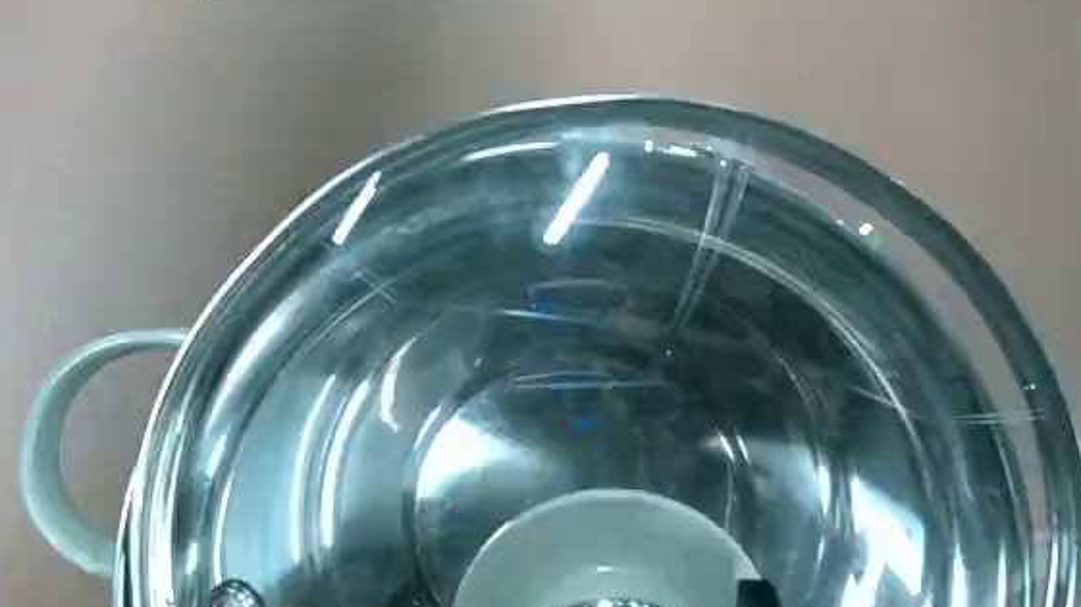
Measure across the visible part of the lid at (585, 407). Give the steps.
Real size: about 22.2 cm
Opposite edges: (159, 399), (1068, 417)
Size in pixels = sqrt((1068 - 159)^2 + (417 - 399)^2) = 909 px
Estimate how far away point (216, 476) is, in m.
0.188
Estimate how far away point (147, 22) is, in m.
0.305
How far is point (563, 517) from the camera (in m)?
0.158
